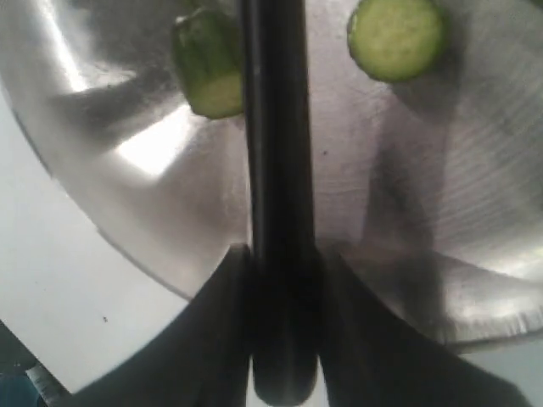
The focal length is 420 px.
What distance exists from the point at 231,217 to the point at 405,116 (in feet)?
0.231

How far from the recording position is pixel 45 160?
0.603ft

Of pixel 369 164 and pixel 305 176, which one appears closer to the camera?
pixel 305 176

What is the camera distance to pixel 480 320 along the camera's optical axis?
12.8cm

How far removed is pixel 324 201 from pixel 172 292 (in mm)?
87

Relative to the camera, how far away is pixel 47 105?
170 mm

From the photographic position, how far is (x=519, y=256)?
120mm

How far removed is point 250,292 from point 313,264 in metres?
0.017

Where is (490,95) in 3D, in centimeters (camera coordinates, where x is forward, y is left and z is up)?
(11.3, -5.9, 2.4)

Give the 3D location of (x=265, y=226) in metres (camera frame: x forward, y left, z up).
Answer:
(0.097, 0.001, -0.009)

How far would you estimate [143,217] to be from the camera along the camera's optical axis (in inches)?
6.65

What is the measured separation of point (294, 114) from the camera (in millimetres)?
94

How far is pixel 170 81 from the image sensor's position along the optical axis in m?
0.148

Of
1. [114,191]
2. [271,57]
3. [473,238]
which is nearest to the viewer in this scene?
[271,57]

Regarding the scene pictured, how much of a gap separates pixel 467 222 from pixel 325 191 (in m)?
0.043

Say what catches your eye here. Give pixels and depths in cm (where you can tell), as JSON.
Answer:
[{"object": "knife", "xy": [276, 127], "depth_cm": 9.4}, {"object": "cut round", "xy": [396, 34]}]

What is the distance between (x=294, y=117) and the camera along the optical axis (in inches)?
3.69

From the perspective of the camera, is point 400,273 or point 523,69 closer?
point 523,69
